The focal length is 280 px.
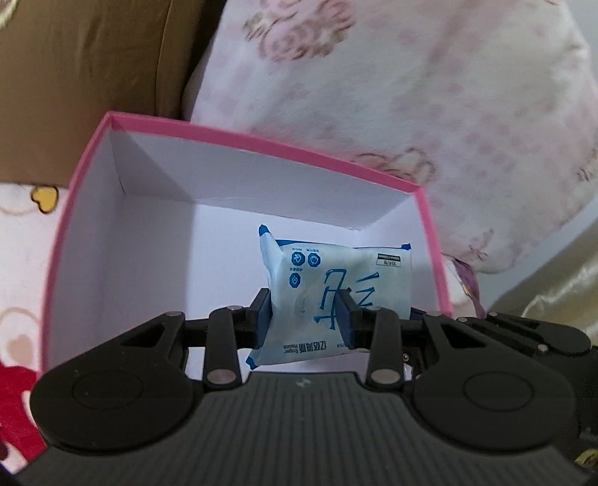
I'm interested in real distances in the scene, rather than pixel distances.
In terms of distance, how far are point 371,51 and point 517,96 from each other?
16.8 cm

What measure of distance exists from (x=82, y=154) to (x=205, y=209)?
14.4 centimetres

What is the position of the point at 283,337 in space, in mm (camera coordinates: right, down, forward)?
(-10, 56, 143)

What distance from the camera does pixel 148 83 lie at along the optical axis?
0.173m

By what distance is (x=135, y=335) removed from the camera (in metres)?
0.072

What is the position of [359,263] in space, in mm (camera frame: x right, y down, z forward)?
(35, 19, 167)

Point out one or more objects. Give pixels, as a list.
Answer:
- brown cushion (75, 75)

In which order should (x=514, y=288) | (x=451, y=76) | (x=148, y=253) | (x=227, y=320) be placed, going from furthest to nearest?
(x=514, y=288)
(x=148, y=253)
(x=451, y=76)
(x=227, y=320)

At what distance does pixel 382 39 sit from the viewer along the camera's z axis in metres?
0.164

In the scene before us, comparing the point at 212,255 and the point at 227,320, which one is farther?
the point at 212,255

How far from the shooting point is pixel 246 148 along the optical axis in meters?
0.217

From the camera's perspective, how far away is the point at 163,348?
0.220 feet

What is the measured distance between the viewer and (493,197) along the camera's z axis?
31.3cm

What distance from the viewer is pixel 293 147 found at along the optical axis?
0.220m

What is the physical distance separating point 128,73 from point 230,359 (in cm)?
20.8

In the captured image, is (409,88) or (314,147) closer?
(409,88)

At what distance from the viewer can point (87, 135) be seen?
180mm

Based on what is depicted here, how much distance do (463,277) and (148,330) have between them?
1.475ft
